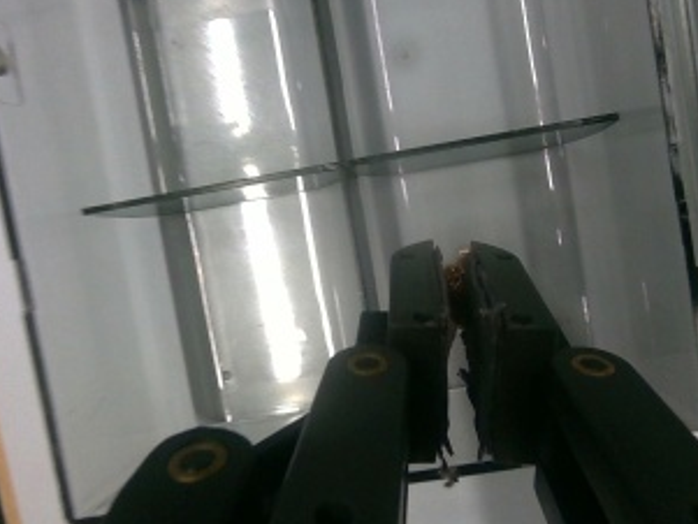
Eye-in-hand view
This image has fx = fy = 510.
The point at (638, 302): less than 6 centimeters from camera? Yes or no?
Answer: no
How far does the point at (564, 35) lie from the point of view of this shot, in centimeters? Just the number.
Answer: 12.2
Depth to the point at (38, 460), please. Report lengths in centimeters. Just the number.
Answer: 15.4
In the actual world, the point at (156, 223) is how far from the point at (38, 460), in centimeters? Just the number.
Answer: 7.9
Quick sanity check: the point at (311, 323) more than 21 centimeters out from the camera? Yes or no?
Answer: no
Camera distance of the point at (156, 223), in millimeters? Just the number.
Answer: 140
